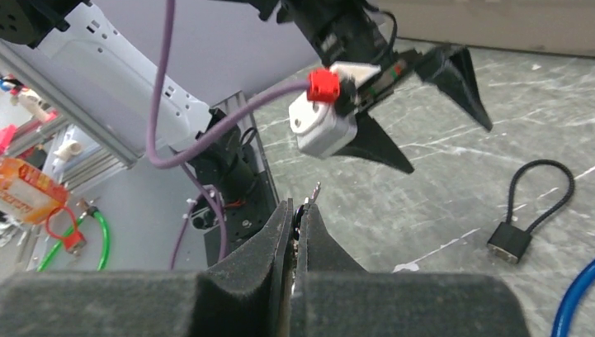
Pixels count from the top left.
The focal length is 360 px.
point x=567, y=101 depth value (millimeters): 452
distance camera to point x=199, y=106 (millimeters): 486
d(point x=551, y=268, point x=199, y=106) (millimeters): 450
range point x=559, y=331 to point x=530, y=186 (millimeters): 164
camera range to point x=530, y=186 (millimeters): 406
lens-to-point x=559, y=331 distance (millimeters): 306
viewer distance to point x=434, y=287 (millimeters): 32
